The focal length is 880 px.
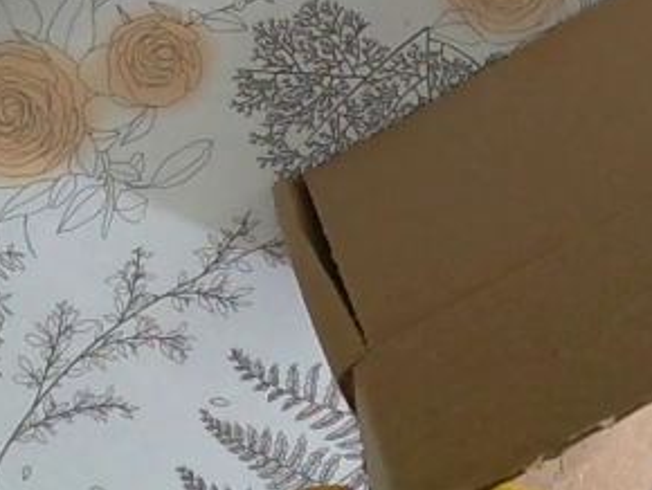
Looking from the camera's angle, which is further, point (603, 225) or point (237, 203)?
point (237, 203)

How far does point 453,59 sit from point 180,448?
140mm

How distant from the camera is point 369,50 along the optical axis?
25.6 centimetres

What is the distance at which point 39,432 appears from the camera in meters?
0.26

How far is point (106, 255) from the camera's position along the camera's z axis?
10.10 inches

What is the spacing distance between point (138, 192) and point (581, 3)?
5.64 inches

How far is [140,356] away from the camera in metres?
0.26

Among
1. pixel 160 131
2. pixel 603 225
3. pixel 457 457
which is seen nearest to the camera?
pixel 457 457

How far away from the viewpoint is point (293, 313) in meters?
0.26

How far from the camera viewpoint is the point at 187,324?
0.852 feet

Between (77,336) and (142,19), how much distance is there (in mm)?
93

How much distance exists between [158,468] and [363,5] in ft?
0.49

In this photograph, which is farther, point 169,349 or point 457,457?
point 169,349

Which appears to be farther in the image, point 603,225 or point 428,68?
point 428,68

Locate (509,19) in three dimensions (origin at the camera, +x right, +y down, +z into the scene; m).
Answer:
(0.055, -0.068, 0.257)

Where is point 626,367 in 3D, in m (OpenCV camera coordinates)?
(0.033, 0.013, 0.094)

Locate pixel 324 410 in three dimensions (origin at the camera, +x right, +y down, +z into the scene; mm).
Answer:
(0, 49, 264)

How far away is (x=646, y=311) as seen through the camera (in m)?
0.10

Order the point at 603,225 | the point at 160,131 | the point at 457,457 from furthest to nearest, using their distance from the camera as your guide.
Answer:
the point at 160,131, the point at 603,225, the point at 457,457

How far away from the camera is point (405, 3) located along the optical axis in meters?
0.26

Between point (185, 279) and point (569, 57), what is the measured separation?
4.91 inches

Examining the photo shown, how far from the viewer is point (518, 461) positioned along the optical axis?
3.51 inches

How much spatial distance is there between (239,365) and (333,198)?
0.240 feet
